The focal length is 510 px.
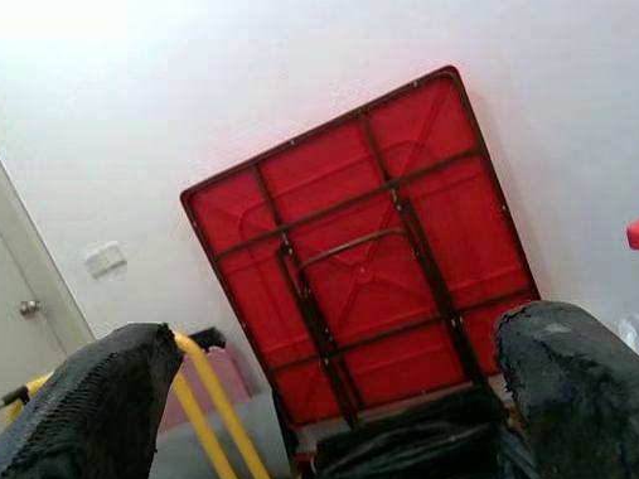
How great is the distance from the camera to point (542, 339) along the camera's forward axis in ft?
0.276

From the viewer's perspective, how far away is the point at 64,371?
0.072 m

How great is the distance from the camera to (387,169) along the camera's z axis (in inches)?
57.44

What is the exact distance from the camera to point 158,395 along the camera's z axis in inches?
3.56

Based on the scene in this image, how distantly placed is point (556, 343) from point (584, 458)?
17mm

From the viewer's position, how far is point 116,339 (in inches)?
3.16

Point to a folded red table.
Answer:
(371, 235)

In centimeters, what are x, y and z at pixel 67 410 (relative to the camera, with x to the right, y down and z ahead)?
(-3.5, 2.3, 6.7)

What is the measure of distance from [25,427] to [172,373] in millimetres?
37

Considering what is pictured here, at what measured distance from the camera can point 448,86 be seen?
138.2 cm

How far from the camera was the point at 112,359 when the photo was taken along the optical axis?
0.250ft

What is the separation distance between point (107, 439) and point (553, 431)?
6.9 cm

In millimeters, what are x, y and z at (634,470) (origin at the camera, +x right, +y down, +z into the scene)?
(40, 29, 66)

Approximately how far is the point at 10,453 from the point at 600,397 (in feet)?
0.253

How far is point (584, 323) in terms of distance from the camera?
8.6 cm
